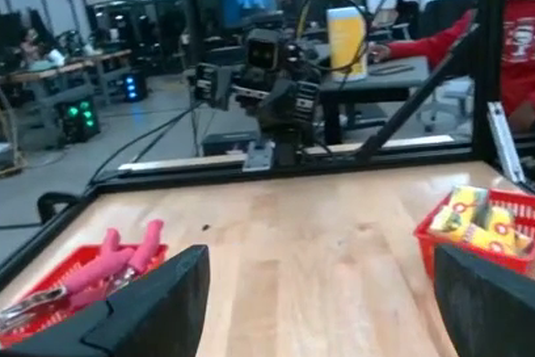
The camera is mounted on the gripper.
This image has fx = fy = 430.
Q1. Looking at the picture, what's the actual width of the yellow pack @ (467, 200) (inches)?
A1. I'd say 1.3 in.

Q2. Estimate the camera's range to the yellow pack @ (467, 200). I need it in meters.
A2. Approximately 0.461 m.

